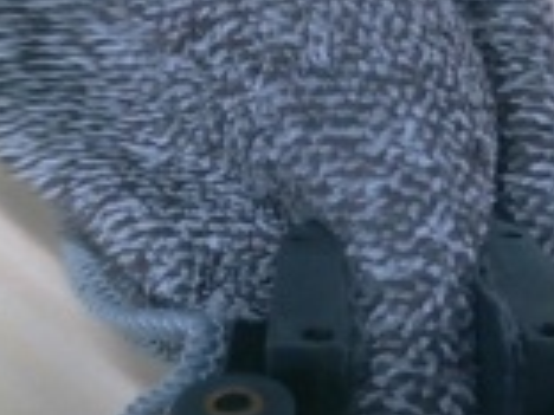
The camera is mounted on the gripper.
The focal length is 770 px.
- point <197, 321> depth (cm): 9
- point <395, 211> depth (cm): 9
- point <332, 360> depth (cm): 7
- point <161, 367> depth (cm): 13
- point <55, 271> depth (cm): 14
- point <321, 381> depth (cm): 7
